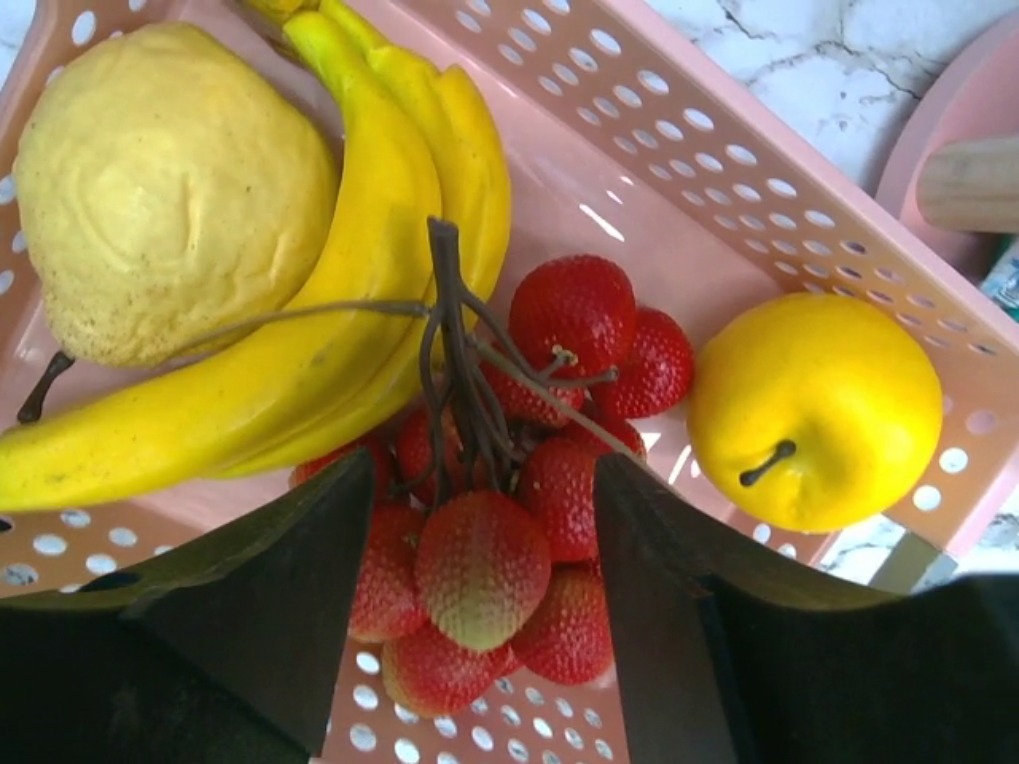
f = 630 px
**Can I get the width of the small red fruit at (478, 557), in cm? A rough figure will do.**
4 cm.

